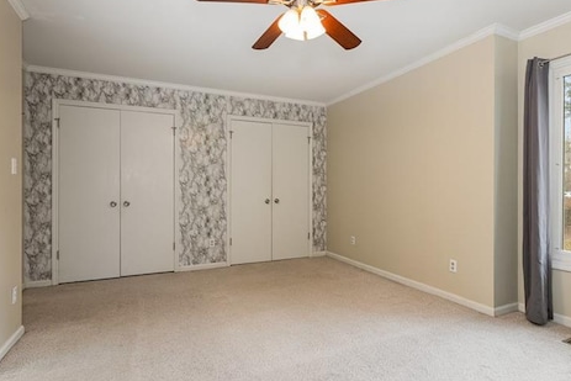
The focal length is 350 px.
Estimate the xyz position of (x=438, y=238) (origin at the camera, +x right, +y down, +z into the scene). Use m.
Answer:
(1.55, 0.48, 3.44)

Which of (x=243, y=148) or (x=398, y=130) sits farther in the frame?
(x=243, y=148)

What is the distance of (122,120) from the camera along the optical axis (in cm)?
441

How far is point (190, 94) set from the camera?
476 centimetres

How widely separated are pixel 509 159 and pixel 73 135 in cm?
463

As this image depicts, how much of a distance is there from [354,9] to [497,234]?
2.20 m

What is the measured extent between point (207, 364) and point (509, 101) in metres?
3.17

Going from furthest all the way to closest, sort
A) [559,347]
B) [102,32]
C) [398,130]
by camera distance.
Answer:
[398,130] > [102,32] > [559,347]

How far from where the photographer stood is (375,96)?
439cm

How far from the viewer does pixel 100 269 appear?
4.33m

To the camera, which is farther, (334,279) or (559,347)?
(334,279)

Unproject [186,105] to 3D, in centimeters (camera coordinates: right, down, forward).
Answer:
(-130, -114, 473)

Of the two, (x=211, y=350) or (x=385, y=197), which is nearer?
(x=211, y=350)

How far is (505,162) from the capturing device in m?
2.94

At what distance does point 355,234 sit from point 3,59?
13.2ft

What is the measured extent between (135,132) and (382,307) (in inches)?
140

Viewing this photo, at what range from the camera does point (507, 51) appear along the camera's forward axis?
2947 millimetres

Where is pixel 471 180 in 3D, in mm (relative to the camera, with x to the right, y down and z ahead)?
(1691, -89, 3078)

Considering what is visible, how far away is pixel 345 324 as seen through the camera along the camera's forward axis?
9.21ft

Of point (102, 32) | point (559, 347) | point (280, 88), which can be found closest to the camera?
point (559, 347)

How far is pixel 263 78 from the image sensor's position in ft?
14.1

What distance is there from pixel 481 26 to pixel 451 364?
264cm

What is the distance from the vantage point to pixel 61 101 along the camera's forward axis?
13.6 ft
